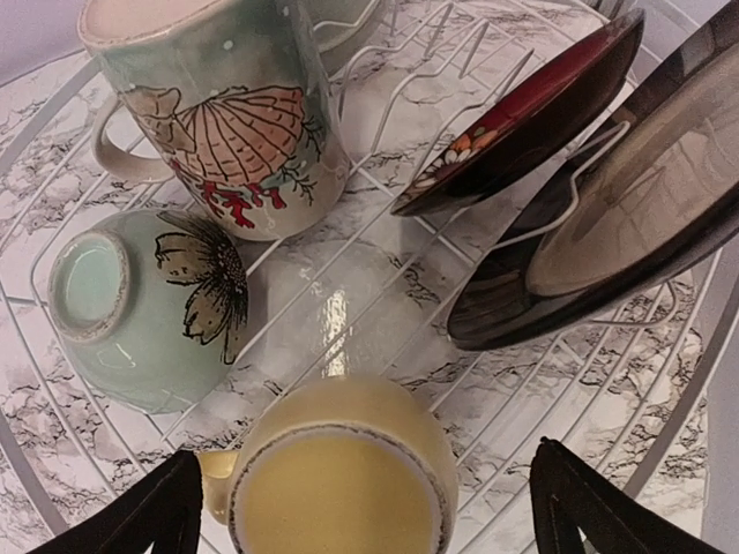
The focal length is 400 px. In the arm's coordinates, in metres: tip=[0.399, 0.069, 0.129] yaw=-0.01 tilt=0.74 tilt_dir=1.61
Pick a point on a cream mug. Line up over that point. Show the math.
Cream mug: at (222, 81)
Where the gripper would land: (364, 475)
Offset right in the picture ≈ -0.041 m
Offset up in the picture ≈ 0.110 m
Picture right, in the arm's axes = (cos(yaw), sin(yaw)) = (cos(-0.01), sin(-0.01)) = (1.000, -0.010)
Picture up, in the arm's axes = (-sin(yaw), cos(yaw)) = (0.010, 1.000)
Move = offset right × picture right + offset up × picture up = -0.041 × (1.000, -0.010) + 0.110 × (0.010, 1.000) = (-0.040, 0.110) m
New position = tip + move = (0.399, 0.069) + (-0.040, 0.110) = (0.359, 0.179) m
Length of the move = √((-0.040)² + 0.110²) = 0.117 m
Lined up before the move (within 0.02 m)? 0.117 ≥ 0.02, so no
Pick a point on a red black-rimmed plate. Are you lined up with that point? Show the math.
Red black-rimmed plate: at (550, 109)
Where the gripper would land: (364, 475)
Offset right in the picture ≈ 0.059 m
Offset up in the picture ≈ 0.101 m
Picture right, in the arm's axes = (cos(yaw), sin(yaw)) = (cos(-0.01), sin(-0.01)) = (1.000, -0.010)
Picture up, in the arm's axes = (-sin(yaw), cos(yaw)) = (0.010, 1.000)
Move = offset right × picture right + offset up × picture up = 0.059 × (1.000, -0.010) + 0.101 × (0.010, 1.000) = (0.060, 0.100) m
New position = tip + move = (0.399, 0.069) + (0.060, 0.100) = (0.459, 0.169) m
Length of the move = √(0.060² + 0.100²) = 0.117 m
Lined up (within 0.02 m)? 0.117 ≥ 0.02, so no
